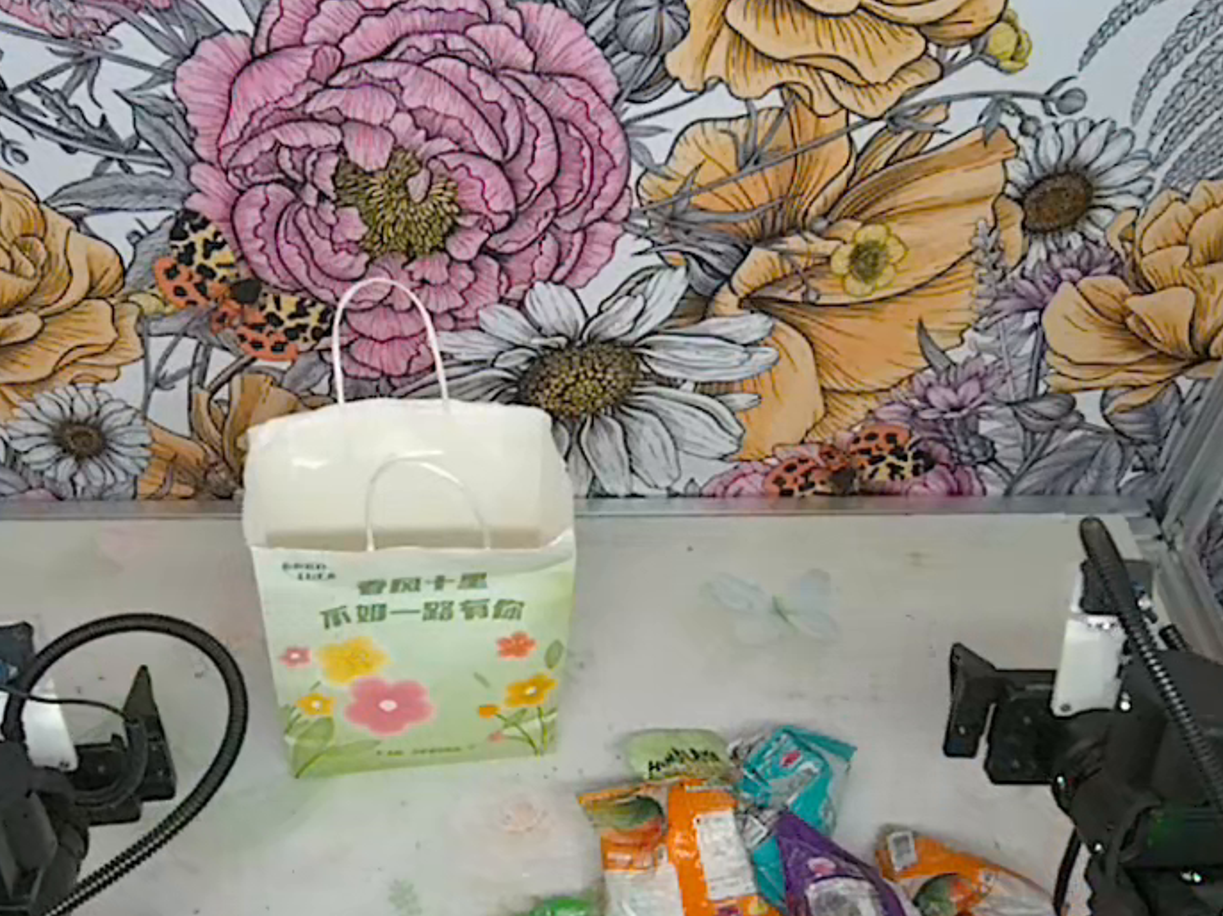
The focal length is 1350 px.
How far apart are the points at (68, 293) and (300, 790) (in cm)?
44.6
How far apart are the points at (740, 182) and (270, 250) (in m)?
0.37
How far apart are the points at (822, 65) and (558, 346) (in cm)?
29.9
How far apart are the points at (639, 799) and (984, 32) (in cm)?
58.9
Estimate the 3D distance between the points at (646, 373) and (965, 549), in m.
0.34
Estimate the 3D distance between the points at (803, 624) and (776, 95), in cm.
42.6
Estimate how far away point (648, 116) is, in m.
0.99
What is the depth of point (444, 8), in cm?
93.1
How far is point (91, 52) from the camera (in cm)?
94.9
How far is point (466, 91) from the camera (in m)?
0.98
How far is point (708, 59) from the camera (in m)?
0.96
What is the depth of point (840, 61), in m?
0.96
